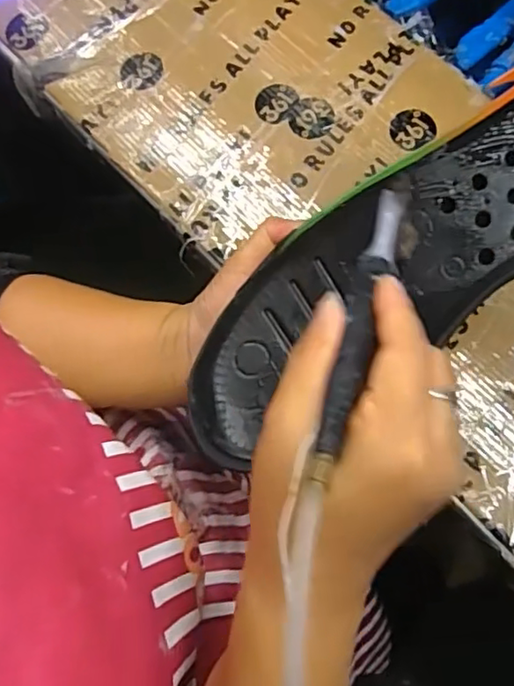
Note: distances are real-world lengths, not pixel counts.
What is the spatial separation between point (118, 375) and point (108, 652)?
0.146 metres

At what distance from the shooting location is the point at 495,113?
10.88 inches

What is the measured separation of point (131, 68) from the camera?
47.0 centimetres

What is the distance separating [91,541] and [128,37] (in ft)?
1.280

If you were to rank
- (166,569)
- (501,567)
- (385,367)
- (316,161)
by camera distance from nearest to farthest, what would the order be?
(385,367) < (166,569) < (316,161) < (501,567)

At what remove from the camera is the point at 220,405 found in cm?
31.9

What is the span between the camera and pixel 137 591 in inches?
10.32

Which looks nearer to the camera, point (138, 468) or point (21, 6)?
point (138, 468)

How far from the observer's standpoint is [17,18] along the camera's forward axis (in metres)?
0.484

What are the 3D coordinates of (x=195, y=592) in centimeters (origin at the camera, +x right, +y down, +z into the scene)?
(-2.8, 11.8, 30.4)

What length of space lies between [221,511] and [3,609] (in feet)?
0.622

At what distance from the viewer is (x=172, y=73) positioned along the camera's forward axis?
1.534 feet

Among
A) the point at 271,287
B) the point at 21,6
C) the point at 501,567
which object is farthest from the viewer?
the point at 501,567

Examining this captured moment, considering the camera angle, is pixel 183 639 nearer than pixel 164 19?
Yes

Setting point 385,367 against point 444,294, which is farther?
point 444,294

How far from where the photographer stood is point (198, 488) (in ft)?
1.287

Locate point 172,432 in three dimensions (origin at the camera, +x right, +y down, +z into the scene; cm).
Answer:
(-5.4, 5.7, 40.7)

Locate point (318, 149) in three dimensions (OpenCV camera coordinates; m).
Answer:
(0.045, -0.143, 0.436)

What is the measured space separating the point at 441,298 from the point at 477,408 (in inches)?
5.02

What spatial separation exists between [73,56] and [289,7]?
0.174m

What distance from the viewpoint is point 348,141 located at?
17.16 inches

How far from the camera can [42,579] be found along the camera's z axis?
226mm

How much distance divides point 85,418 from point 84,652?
0.311 feet
